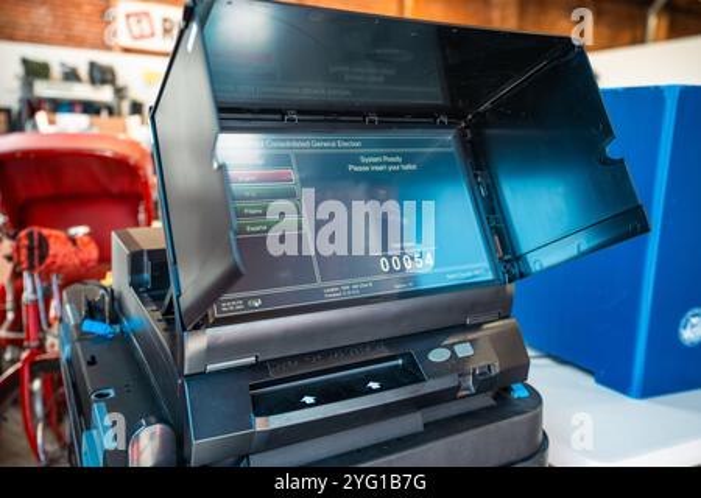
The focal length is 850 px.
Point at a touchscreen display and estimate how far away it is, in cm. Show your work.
Pixel: (348, 218)
Edges: (236, 218), (475, 215)
Size in the image = sqrt((475 - 236)^2 + (218 - 215)^2) = 239 px
Actual size: about 27.3 cm
Depth = focal length * actual size / size in the image = 850 * 27.3 / 239 = 97.1 cm
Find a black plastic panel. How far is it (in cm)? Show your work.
Pixel: (192, 182)
Edges: (183, 33), (201, 313)
Size in the image = sqrt((201 - 183)^2 + (313 - 33)^2) = 281 px
Actual size: about 27.1 cm
Depth = focal length * actual size / size in the image = 850 * 27.1 / 281 = 82.0 cm
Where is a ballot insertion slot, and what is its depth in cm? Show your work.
Pixel: (334, 385)
Edges: (253, 402), (419, 368)
Size in the image = sqrt((419 - 253)^2 + (402 - 368)^2) = 169 px
Actual size: about 18.1 cm
Depth = focal length * actual size / size in the image = 850 * 18.1 / 169 = 91.0 cm
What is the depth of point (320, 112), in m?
0.998
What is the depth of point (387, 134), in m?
1.022
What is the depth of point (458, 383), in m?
0.939
